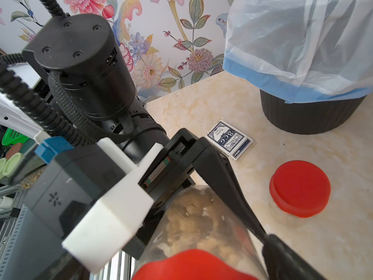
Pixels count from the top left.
Query: Where's the card box at pixel (230, 140) relative to the claw, left or right?
Result: Right
Query: hmm, the black bin at pixel (306, 116)... left of my hand or right?
Result: Right
Query: tool tip to the red lid at pixel (199, 279), distance please
(Unit: centimeters)
Result: 3.7 cm
